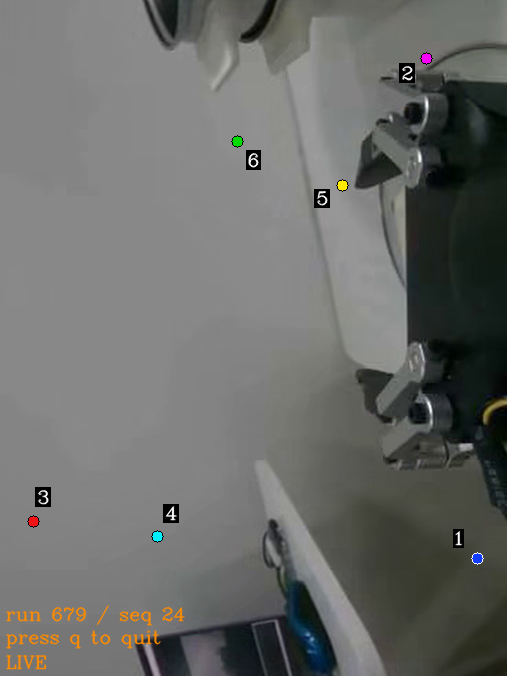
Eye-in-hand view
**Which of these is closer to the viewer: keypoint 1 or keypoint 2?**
keypoint 2

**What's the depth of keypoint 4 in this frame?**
80.9 centimetres

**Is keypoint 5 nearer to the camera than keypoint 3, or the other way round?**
keypoint 5

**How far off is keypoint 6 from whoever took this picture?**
67.6 centimetres

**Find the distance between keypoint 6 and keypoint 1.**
97.8 centimetres

